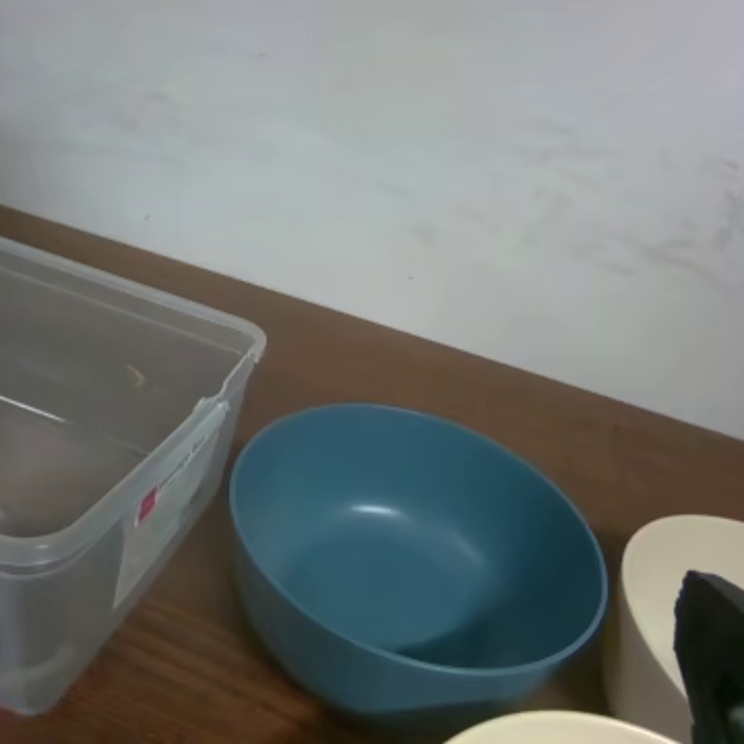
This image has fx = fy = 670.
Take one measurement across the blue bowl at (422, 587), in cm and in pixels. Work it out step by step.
True size ≈ 15.9 cm
Edge pixels: (236, 565), (602, 565)
Apparent size = 602 - 236 = 366 px
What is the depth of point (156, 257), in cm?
66.8
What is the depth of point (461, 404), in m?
0.541
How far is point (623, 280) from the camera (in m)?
0.573
